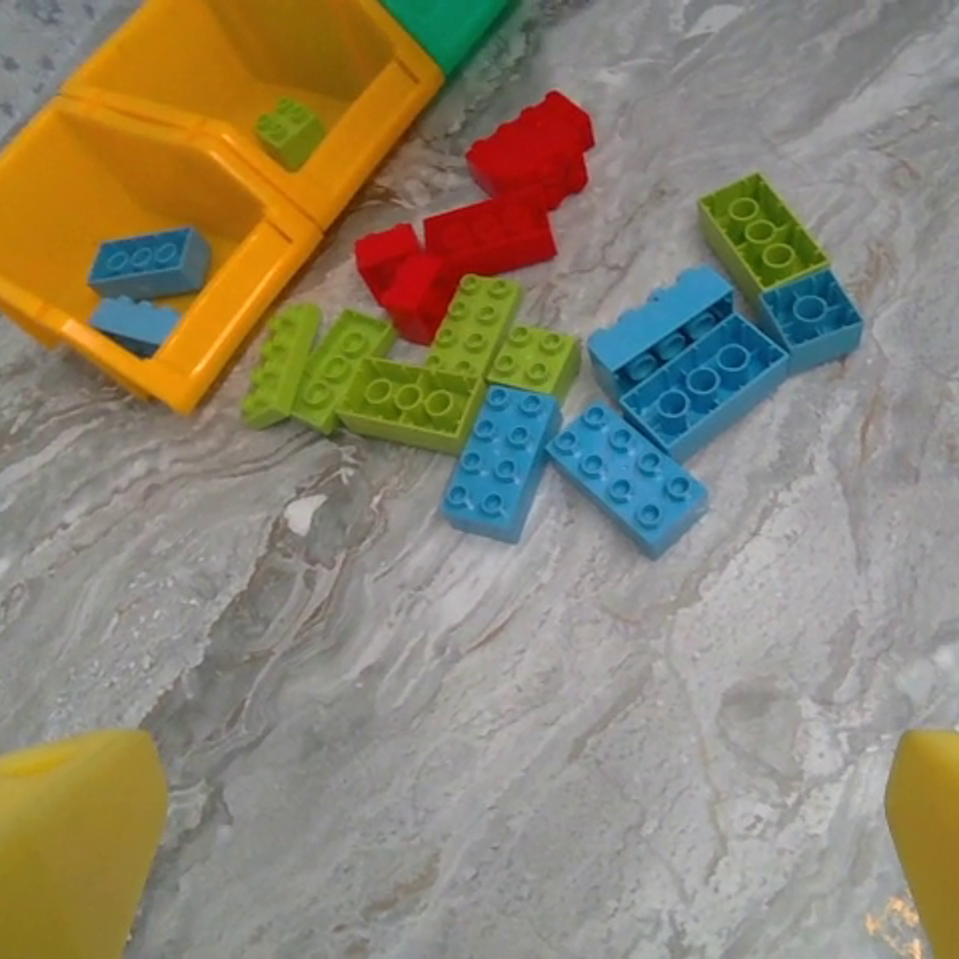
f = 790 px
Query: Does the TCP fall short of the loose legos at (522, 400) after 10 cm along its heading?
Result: yes
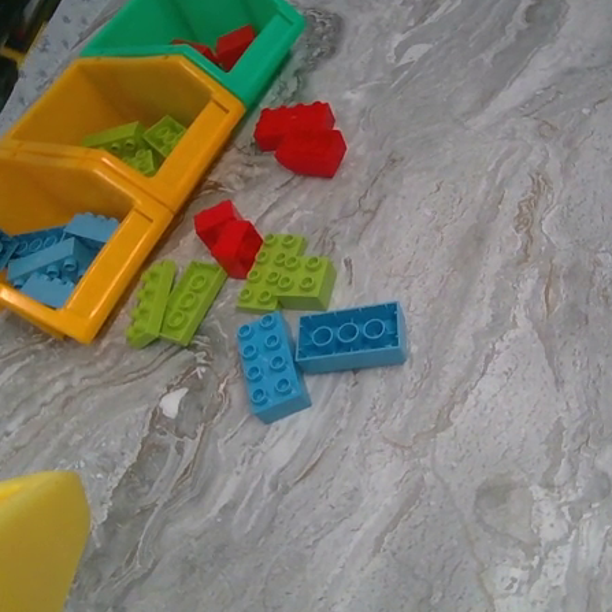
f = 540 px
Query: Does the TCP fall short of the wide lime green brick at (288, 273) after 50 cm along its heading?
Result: no
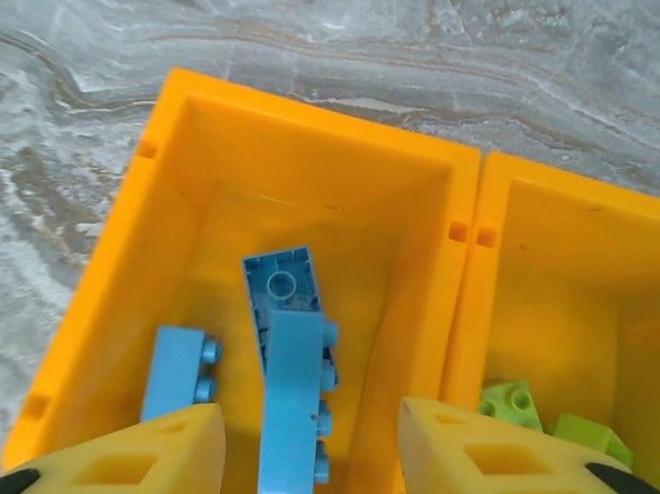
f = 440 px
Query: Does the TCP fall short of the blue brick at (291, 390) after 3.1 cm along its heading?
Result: yes
